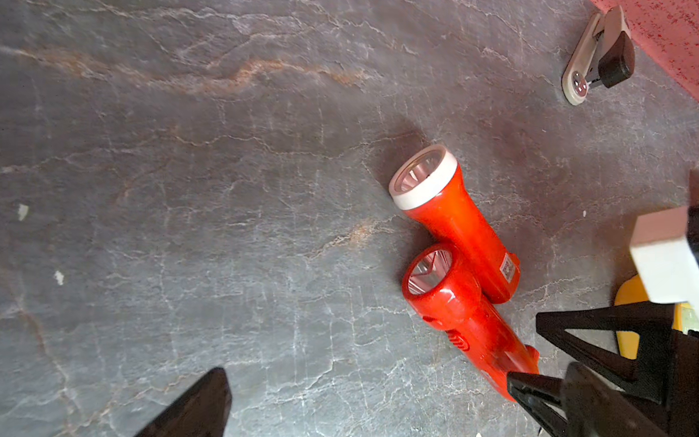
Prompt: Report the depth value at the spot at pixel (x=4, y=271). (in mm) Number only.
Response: 156

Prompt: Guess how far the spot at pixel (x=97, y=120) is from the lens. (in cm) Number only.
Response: 17.1

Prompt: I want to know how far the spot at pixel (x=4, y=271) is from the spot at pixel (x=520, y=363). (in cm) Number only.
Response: 27.2

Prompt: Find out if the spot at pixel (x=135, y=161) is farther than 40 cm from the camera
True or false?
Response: False

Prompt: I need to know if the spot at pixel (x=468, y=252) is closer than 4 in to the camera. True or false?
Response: False

